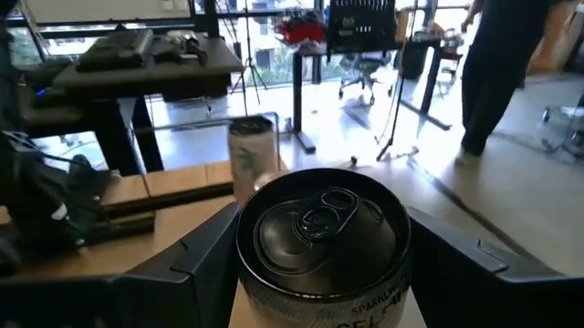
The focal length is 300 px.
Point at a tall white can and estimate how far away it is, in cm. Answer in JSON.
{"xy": [254, 159], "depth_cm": 33.6}
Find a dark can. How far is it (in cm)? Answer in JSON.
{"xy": [323, 226], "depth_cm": 9.0}
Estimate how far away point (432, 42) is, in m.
2.269
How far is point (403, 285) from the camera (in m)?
0.083
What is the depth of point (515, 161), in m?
2.238
